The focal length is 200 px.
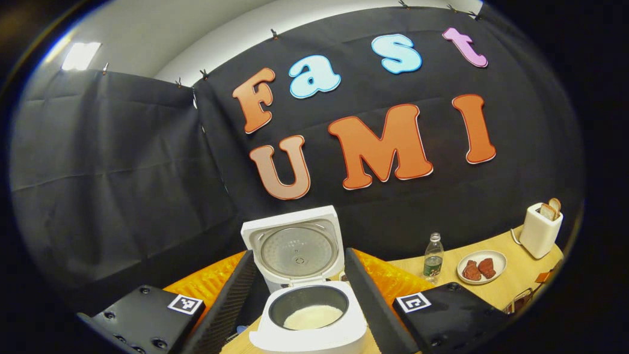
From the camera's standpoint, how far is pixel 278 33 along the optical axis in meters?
0.820

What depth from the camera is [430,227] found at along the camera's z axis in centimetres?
65.7

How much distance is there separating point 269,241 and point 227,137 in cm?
85.4

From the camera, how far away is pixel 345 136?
0.742 metres

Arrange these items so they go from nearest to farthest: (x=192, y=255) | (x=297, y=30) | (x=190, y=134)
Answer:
(x=192, y=255), (x=297, y=30), (x=190, y=134)

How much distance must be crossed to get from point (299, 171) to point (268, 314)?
667mm

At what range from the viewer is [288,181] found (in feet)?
2.988

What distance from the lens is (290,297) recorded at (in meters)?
0.443

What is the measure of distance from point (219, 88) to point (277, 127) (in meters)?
0.586

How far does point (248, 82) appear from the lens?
2.955ft

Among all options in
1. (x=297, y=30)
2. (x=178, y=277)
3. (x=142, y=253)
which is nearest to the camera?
(x=142, y=253)

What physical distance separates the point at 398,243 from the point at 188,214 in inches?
36.91

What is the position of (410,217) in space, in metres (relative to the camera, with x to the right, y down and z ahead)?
(0.386, 0.181, 0.686)

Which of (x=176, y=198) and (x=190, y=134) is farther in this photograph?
(x=190, y=134)

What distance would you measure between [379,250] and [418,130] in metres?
0.585

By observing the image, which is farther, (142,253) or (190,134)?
(190,134)

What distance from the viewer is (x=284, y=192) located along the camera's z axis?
936mm

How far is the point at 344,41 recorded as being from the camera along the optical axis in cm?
65.6

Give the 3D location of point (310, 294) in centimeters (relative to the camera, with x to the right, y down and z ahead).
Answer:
(-0.2, 39.2, 46.9)

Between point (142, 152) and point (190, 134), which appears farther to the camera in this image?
point (190, 134)

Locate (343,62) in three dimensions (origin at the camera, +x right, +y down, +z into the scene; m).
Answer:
(0.139, -0.554, 0.685)

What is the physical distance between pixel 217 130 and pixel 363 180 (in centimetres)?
90.7

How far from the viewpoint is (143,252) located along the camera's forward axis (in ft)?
1.392
